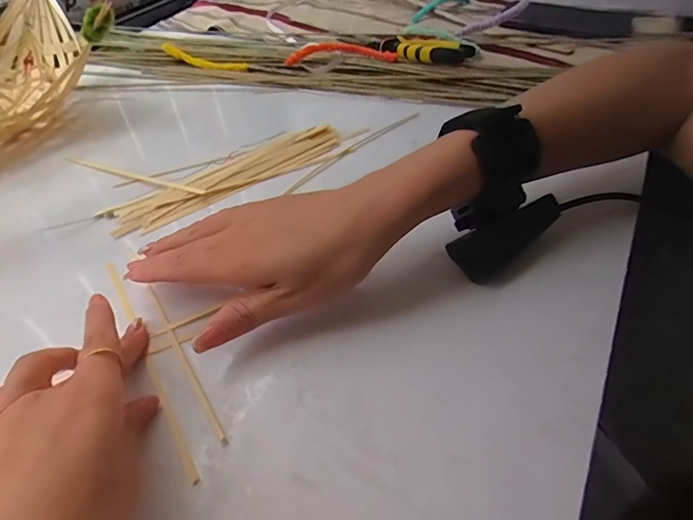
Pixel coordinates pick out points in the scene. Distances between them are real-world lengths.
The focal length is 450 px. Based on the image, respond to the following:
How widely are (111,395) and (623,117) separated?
301 millimetres

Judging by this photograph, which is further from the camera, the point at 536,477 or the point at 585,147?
the point at 585,147

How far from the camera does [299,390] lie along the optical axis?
238 mm

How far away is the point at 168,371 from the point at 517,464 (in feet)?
0.61

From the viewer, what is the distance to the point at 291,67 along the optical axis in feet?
1.65

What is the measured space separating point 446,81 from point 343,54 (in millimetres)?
120

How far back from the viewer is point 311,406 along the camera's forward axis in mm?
231

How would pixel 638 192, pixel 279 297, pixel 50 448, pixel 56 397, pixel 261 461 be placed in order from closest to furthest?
pixel 50 448 → pixel 56 397 → pixel 261 461 → pixel 279 297 → pixel 638 192

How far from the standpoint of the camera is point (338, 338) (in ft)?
0.84

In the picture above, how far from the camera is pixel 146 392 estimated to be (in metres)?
0.24

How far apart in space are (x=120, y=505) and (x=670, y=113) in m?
0.34

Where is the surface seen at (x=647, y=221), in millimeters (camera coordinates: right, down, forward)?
(228, -29, 341)

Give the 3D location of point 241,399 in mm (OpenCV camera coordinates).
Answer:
(-55, 73, 234)

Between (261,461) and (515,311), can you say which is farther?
(515,311)

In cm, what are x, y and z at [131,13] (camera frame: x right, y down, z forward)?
(-32.4, -37.1, 67.5)

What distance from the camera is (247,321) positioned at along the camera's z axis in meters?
0.24

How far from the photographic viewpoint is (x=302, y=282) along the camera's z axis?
232 mm

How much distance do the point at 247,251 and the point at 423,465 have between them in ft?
0.44

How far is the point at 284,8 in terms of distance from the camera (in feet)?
2.20

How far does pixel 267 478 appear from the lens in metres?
0.21

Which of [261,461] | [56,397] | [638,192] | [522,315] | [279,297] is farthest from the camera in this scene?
[638,192]

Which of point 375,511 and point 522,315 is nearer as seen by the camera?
point 375,511

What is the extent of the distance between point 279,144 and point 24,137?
0.886 feet
